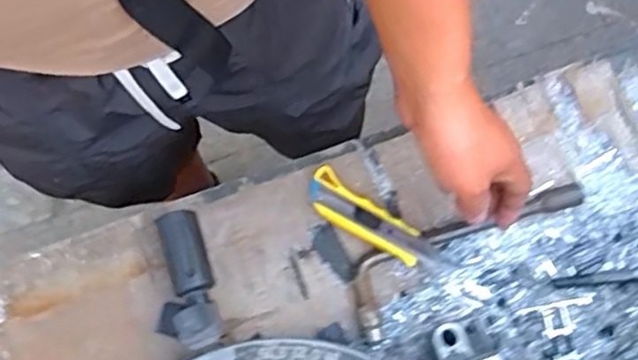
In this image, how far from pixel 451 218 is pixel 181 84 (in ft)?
0.95

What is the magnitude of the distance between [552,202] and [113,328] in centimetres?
44.7

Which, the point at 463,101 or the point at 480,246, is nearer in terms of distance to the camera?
the point at 463,101

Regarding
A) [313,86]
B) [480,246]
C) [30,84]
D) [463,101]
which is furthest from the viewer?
[313,86]

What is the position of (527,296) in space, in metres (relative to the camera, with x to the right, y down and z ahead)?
(0.206, 0.115, 0.620)

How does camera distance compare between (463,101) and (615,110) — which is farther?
(615,110)

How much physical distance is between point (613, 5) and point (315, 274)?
1.19 m

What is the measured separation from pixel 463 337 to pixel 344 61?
1.143ft

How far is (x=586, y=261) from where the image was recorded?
62.5 cm

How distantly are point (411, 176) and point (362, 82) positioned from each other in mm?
191

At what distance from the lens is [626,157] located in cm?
64.9

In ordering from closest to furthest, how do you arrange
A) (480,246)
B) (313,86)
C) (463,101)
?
(463,101), (480,246), (313,86)

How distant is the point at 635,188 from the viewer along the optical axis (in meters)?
0.64

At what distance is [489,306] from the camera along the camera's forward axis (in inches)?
24.48

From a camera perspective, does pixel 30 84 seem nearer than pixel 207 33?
No

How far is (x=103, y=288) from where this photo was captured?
2.153 feet

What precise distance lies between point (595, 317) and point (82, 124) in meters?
0.53

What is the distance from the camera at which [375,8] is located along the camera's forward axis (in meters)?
0.44

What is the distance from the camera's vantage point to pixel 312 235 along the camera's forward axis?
2.139ft

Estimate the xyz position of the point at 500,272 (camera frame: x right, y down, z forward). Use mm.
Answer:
(182, 92, 632)

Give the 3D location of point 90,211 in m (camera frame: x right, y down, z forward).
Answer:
(-0.477, 0.068, 1.419)

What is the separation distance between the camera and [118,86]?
600 mm

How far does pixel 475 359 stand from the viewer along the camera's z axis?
544 mm
